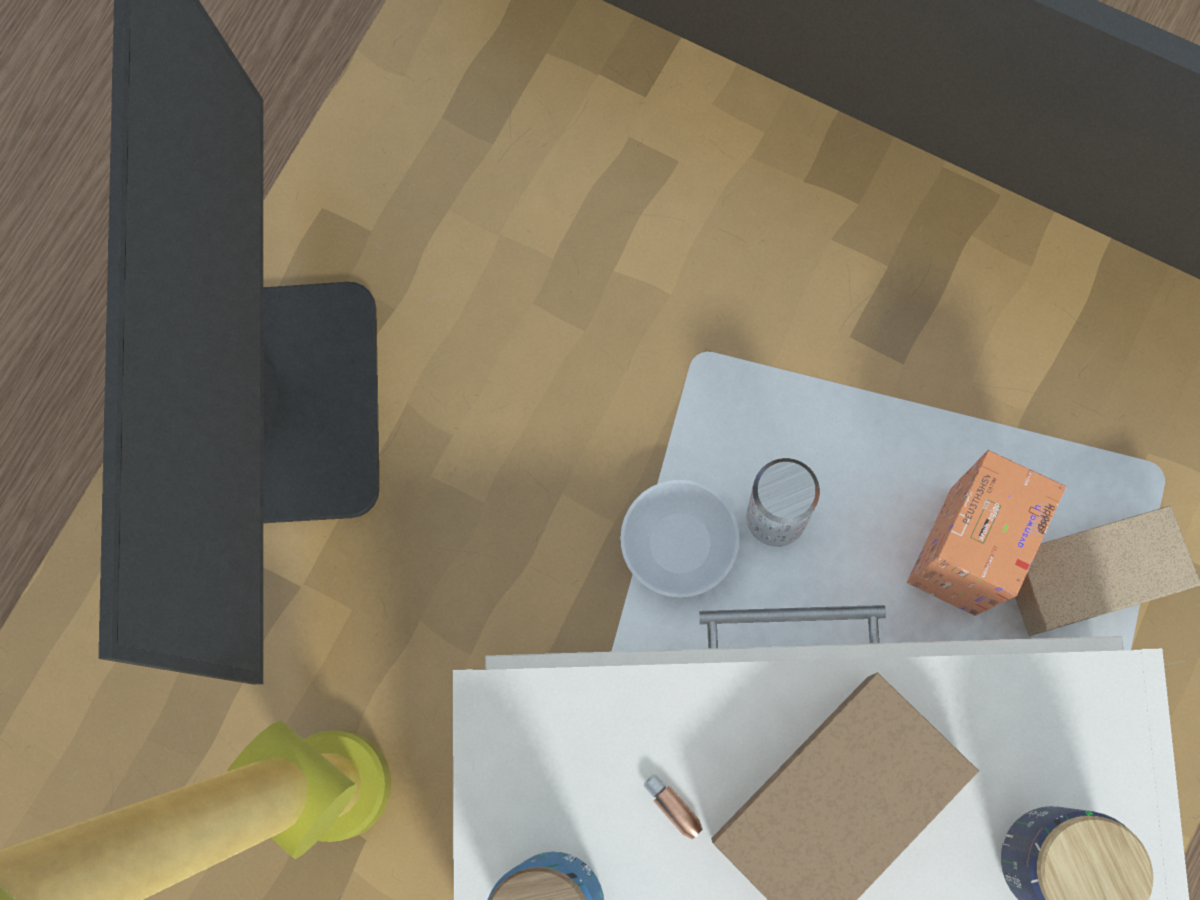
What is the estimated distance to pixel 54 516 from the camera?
2266mm

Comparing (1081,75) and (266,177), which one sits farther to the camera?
(266,177)

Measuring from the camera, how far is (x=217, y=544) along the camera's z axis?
42.54 inches

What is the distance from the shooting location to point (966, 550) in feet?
3.581

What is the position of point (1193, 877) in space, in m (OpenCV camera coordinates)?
(0.844, 0.608, 2.055)

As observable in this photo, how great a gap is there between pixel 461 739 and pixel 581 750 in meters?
0.090

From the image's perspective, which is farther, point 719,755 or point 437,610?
point 437,610

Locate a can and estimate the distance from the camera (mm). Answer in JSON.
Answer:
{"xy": [782, 501], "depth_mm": 1136}

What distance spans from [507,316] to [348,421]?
0.567 feet

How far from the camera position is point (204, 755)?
49.43 inches

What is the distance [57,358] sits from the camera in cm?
232.1

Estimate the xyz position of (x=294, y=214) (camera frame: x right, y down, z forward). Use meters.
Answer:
(-0.287, -0.221, 1.356)

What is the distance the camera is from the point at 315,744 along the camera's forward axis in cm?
121.7

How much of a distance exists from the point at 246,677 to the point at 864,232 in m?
0.667

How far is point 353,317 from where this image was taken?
132.0cm

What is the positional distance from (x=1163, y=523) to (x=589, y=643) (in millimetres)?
488

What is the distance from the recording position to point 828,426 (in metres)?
1.282

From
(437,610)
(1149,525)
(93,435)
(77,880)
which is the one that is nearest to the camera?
(77,880)

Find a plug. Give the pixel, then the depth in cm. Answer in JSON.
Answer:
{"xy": [673, 807], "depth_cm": 104.3}
